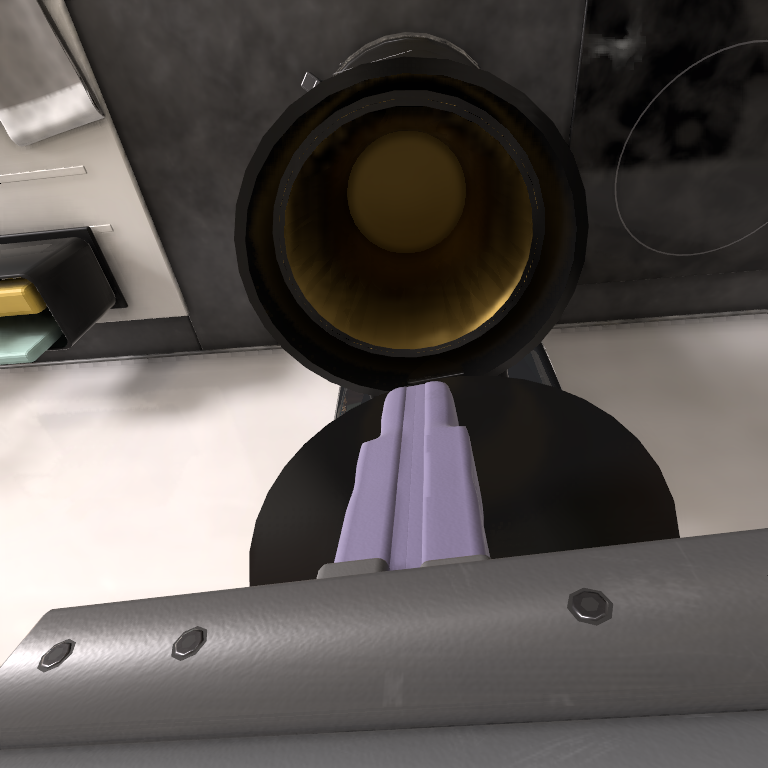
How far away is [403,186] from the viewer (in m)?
0.293

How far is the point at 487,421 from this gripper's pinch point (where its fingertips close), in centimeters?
7.3

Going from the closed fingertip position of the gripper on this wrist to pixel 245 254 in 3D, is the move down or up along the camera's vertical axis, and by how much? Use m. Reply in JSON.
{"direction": "up", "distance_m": 0.069}

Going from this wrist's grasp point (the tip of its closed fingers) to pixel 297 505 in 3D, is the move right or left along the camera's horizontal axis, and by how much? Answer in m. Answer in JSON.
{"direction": "left", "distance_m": 0.049}

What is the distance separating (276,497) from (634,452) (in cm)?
14.8

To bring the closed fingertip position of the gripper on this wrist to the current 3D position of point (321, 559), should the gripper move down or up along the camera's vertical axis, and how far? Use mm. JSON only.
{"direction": "down", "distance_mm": 57}

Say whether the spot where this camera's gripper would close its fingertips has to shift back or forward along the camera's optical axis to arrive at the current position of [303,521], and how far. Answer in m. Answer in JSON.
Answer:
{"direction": "forward", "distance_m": 0.042}

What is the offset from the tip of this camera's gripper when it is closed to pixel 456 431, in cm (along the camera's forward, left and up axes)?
(-3.6, -0.5, -0.3)

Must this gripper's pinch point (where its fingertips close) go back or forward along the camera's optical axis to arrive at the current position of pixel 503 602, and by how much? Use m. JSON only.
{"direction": "back", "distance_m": 0.096}

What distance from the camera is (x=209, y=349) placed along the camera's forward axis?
623mm

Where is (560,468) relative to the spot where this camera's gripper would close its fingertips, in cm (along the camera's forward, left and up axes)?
(3.2, -5.6, -2.4)

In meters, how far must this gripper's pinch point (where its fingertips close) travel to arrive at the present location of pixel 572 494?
0.068

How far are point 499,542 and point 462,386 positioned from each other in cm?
9.3

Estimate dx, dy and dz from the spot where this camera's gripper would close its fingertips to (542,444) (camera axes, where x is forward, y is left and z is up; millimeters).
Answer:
(44, -53, -16)

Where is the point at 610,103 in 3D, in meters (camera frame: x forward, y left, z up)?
(0.435, -0.208, 0.258)

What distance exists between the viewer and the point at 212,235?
1.735 ft

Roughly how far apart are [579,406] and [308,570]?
133 mm

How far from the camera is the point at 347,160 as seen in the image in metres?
0.269

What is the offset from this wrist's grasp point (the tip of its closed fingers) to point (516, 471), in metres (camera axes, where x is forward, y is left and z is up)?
(0.036, -0.040, -0.026)

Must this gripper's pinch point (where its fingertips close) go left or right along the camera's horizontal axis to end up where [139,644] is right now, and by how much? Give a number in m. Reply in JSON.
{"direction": "left", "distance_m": 0.046}
